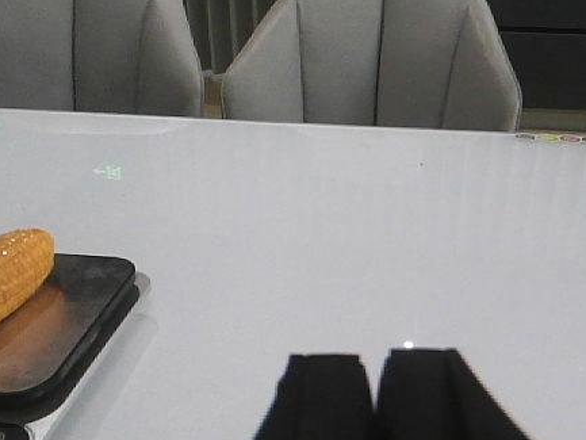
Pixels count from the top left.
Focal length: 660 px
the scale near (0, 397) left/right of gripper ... left
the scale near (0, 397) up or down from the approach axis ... down
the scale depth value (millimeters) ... 334
